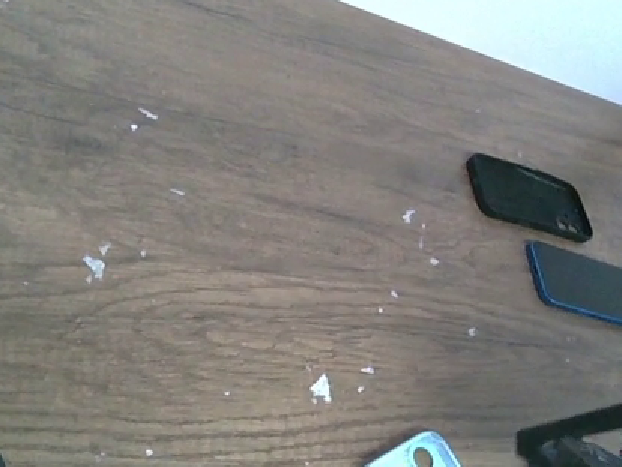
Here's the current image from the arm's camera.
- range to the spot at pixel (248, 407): 351 millimetres
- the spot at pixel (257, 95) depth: 511 millimetres
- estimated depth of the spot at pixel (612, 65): 825 millimetres
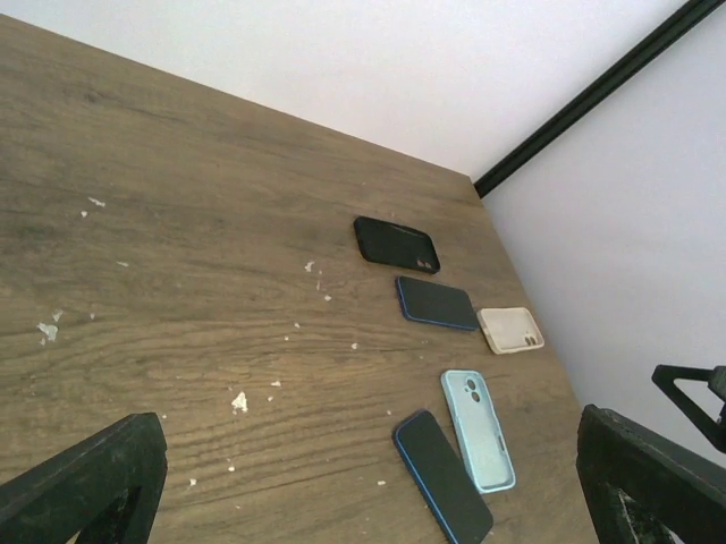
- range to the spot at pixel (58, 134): 438 millimetres
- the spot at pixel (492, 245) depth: 885 millimetres
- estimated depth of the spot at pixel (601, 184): 824 millimetres
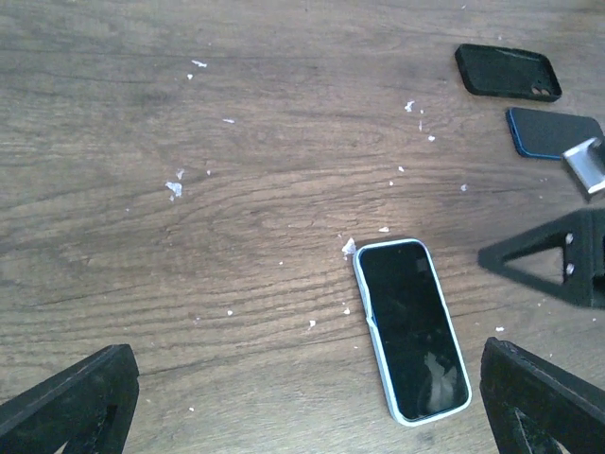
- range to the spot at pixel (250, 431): 269 millimetres
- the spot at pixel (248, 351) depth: 288 millimetres
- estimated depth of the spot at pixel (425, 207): 383 millimetres
